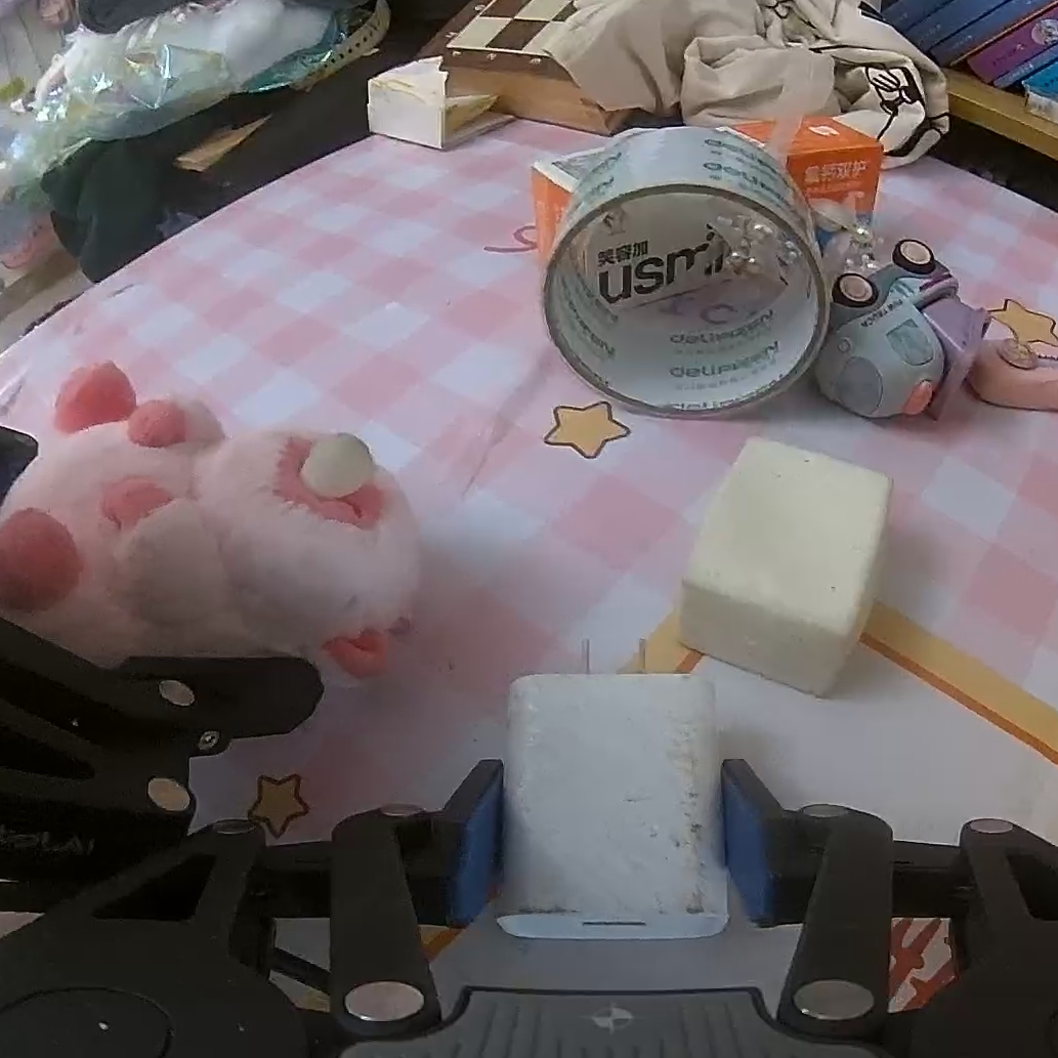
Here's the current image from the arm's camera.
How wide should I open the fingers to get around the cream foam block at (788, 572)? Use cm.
4.4 centimetres

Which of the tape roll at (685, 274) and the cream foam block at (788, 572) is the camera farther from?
The tape roll

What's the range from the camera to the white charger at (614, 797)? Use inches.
5.2 inches

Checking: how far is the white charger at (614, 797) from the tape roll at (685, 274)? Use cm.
20.8 centimetres

